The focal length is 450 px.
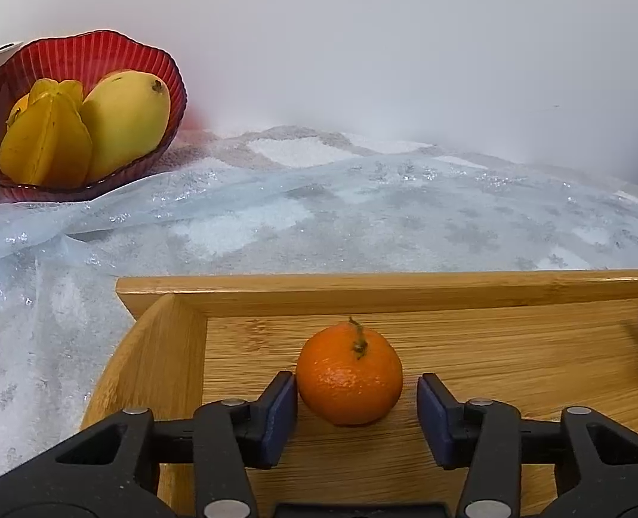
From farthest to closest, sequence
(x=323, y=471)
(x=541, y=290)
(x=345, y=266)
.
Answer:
(x=345, y=266) → (x=541, y=290) → (x=323, y=471)

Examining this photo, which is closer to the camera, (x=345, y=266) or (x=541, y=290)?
(x=541, y=290)

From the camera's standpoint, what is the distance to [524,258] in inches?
11.46

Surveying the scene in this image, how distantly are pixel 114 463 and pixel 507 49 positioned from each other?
0.572 metres

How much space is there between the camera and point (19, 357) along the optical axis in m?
0.184

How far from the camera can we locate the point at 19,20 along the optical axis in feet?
1.320

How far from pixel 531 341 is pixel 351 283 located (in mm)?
97

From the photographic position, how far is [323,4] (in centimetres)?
44.4

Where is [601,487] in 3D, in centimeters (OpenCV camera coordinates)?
(4.6, 3.8, 5.5)

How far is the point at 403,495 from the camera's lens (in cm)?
14.2

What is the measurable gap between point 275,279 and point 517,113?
470 mm

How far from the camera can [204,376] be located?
180mm

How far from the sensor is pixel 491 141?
1.805 feet

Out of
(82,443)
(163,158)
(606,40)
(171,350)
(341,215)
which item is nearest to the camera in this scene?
(82,443)

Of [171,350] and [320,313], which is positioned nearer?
[171,350]

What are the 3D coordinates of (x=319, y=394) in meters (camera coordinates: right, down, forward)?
(0.000, 0.047, 0.151)

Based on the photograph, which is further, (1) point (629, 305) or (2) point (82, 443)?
(1) point (629, 305)

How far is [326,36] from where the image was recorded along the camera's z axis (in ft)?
1.532

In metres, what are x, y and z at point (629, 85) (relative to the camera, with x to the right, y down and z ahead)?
(0.442, -0.261, 0.495)

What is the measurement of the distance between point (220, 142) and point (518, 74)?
0.377 meters

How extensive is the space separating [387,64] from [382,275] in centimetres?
36.5

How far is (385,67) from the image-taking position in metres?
0.491
